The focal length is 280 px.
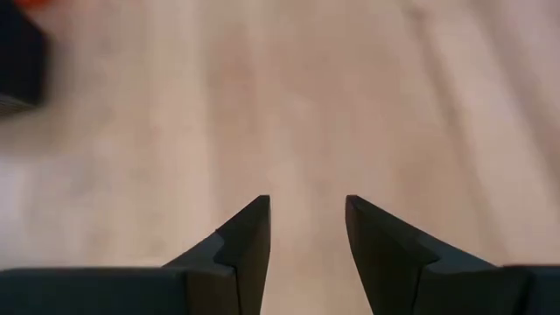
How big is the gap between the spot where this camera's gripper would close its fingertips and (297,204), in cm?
11.2

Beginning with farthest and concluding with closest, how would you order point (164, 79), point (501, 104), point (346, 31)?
1. point (164, 79)
2. point (346, 31)
3. point (501, 104)

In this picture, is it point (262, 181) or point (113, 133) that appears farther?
point (113, 133)

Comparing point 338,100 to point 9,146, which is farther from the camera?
point 9,146

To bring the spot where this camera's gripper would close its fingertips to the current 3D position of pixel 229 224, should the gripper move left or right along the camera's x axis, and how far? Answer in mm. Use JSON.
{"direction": "left", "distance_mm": 25}

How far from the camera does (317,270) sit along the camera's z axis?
0.206 m

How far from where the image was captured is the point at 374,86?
0.765ft

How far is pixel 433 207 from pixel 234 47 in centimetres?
21.9

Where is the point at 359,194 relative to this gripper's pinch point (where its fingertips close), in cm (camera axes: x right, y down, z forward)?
(4.8, 0.7, 10.5)

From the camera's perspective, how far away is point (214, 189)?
23.7 centimetres

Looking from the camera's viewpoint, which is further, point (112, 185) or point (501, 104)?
point (112, 185)

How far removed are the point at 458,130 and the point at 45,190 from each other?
36.8 centimetres

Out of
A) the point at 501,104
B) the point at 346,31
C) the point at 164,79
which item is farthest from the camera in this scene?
the point at 164,79

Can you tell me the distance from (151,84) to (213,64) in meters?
0.065

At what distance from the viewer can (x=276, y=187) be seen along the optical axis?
227 mm

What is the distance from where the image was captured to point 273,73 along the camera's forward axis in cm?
25.3

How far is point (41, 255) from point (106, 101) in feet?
0.499

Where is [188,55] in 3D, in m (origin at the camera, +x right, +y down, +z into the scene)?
(-0.092, -0.102, 0.276)

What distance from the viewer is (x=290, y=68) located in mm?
252

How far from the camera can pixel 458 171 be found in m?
0.205

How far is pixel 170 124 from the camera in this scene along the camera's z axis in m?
0.261

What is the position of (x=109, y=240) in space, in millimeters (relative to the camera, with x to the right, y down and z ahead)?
(-149, 69, 243)

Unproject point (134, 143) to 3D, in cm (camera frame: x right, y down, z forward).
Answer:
(-13.8, -1.5, 26.3)

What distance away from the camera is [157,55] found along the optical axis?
0.283 metres

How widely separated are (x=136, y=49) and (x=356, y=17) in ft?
0.723

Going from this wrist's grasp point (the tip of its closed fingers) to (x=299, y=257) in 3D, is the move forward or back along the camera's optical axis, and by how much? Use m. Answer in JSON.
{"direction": "forward", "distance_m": 0.101}

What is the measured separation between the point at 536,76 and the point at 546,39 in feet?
0.106
